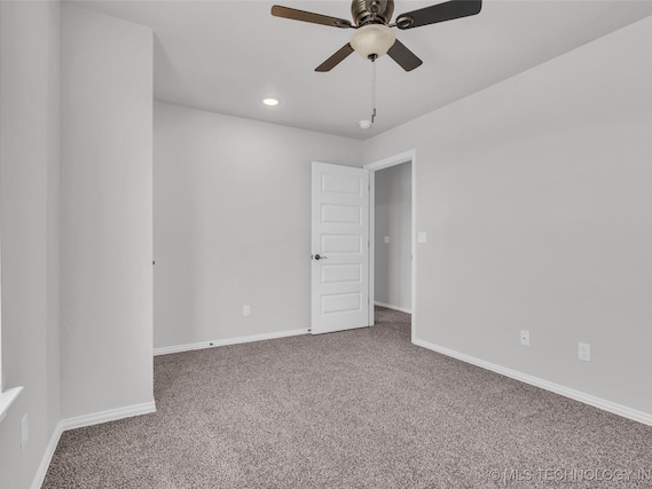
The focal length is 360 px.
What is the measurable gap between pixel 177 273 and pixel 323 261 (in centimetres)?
165

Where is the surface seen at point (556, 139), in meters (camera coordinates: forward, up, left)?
(2.72, 0.80, -1.74)

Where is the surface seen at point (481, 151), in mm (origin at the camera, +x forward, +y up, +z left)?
(3303, 851, -1430)

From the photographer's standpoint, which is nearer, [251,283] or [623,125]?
[623,125]

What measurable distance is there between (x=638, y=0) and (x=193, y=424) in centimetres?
362

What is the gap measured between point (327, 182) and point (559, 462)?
11.3 ft

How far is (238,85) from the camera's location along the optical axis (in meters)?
3.23

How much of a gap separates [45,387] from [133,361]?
22.8 inches

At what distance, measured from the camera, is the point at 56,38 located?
2090mm

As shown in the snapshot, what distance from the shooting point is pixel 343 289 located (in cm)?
457

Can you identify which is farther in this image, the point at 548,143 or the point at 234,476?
the point at 548,143

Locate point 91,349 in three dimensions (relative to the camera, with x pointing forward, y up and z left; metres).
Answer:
(2.23, -0.64, 1.42)

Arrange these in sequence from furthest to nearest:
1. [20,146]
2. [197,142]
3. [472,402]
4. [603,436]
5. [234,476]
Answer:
[197,142] > [472,402] > [603,436] > [234,476] > [20,146]

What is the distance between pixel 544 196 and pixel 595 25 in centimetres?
115

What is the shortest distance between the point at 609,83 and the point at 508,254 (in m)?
1.39

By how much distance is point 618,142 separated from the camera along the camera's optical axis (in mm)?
2375

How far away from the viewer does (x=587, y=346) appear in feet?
8.30

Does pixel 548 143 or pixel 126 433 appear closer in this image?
pixel 126 433

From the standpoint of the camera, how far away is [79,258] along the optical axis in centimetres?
219

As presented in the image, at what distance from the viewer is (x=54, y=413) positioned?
79.2 inches

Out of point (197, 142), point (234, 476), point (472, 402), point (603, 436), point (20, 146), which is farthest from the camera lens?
point (197, 142)

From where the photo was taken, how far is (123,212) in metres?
2.31

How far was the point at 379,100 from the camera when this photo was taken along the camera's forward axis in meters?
3.53
